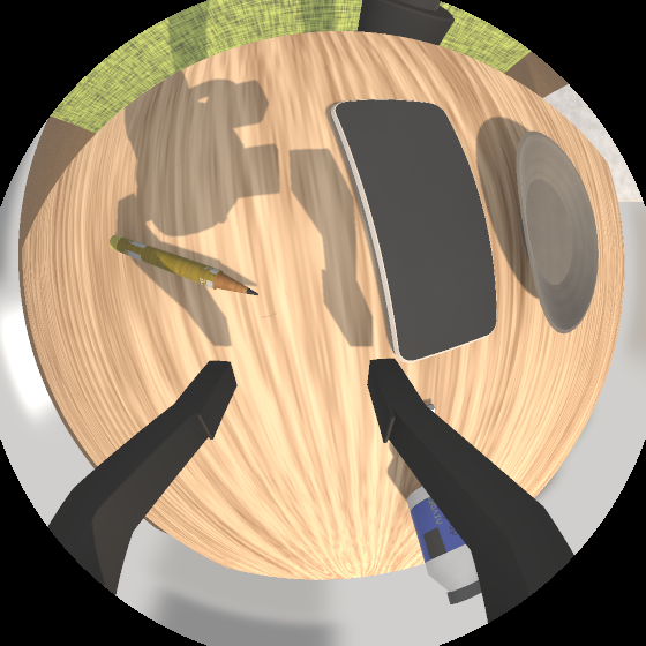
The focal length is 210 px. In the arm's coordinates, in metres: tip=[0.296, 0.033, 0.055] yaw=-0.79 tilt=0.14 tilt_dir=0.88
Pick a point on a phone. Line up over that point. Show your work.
Phone: at (420, 224)
Where the gripper would land: (302, 358)
Offset right in the image ≈ 0.056 m
Offset up in the image ≈ 0.066 m
Image right, in the arm's axes = (cos(yaw), sin(yaw)) = (cos(-0.79), sin(-0.79)) = (0.704, -0.710)
Image up, in the arm's axes = (-sin(yaw), cos(yaw)) = (0.710, 0.704)
Move = offset right × image right + offset up × image up = 0.056 × (0.704, -0.710) + 0.066 × (0.710, 0.704) = (0.086, 0.007) m
Target = tip + move = (0.296, 0.033) + (0.086, 0.007) = (0.382, 0.040) m
Distance to move = √(0.086² + 0.007²) = 0.086 m
Lined up before moving (within 0.02 m)? 0.086 ≥ 0.02, so no
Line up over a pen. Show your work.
Pen: at (178, 265)
Where the gripper would land: (302, 358)
Offset right in the image ≈ -0.059 m
Offset up in the image ≈ 0.051 m
Image right, in the arm's axes = (cos(yaw), sin(yaw)) = (cos(-0.79), sin(-0.79)) = (0.704, -0.710)
Image up, in the arm's axes = (-sin(yaw), cos(yaw)) = (0.710, 0.704)
Move = offset right × image right + offset up × image up = -0.059 × (0.704, -0.710) + 0.051 × (0.710, 0.704) = (-0.005, 0.078) m
Target = tip + move = (0.296, 0.033) + (-0.005, 0.078) = (0.291, 0.111) m
Distance to move = √((-0.005)² + 0.078²) = 0.078 m
Lined up before moving (within 0.02 m)? 0.078 ≥ 0.02, so no
